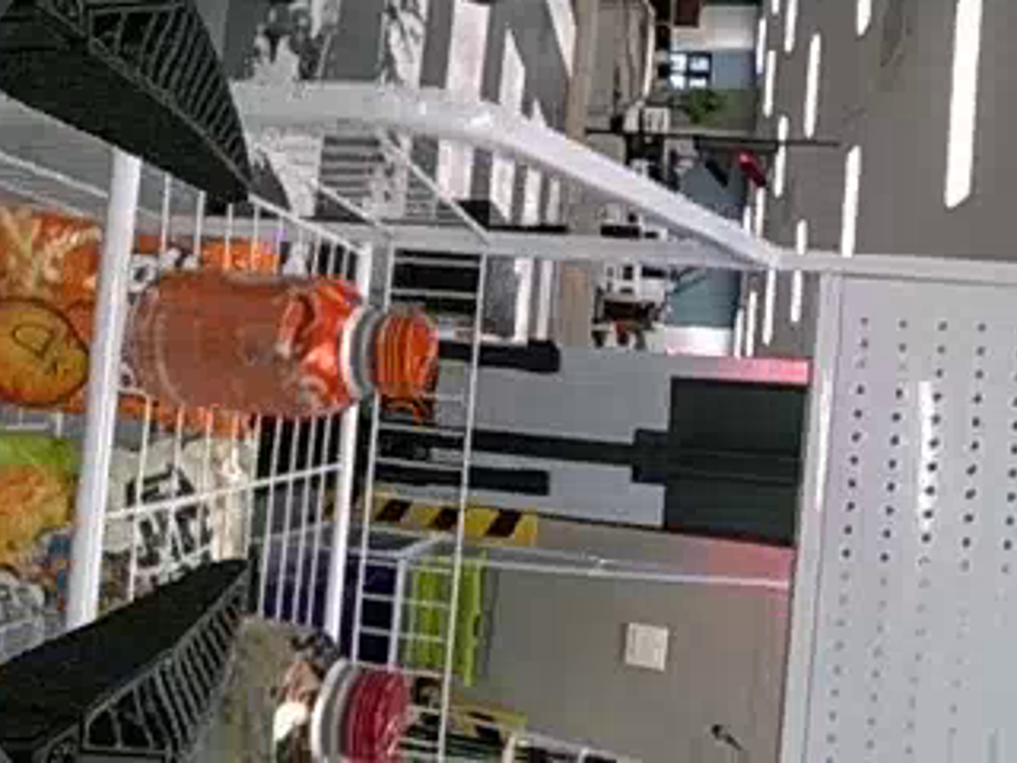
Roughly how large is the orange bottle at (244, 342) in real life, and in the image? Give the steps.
Real size ≈ 13.5 cm
Edges: (128, 335), (435, 355)
Apparent size = √((435 − 128)² + (355 − 335)²) = 308 px
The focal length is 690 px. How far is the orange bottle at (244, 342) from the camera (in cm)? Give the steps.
Distance from the camera = focal length × real size / apparent size = 690 × 13.5 / 308 = 30.2 cm
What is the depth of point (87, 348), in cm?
49.4
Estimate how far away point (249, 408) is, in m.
0.306
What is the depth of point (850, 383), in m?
0.477
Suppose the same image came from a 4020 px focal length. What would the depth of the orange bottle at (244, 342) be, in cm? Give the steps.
Distance from the camera = focal length × real size / apparent size = 4020 × 13.5 / 308 = 176.2 cm
